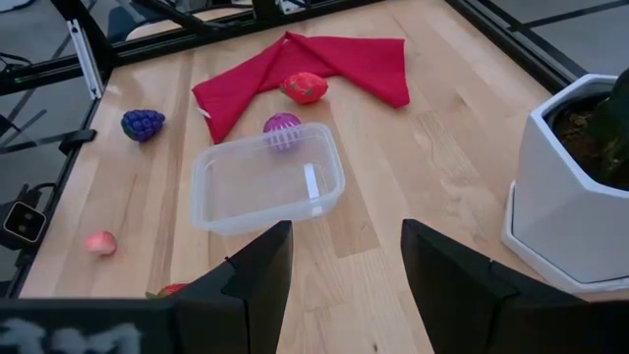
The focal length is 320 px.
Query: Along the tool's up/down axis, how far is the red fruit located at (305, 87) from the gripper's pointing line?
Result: 1.6 centimetres up
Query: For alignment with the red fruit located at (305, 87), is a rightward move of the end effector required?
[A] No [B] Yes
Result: A
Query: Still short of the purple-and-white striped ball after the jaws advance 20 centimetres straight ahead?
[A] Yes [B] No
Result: A
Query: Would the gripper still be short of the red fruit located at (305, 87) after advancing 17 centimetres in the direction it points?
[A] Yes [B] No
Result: A
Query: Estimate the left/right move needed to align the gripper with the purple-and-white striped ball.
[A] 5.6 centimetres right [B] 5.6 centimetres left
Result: B
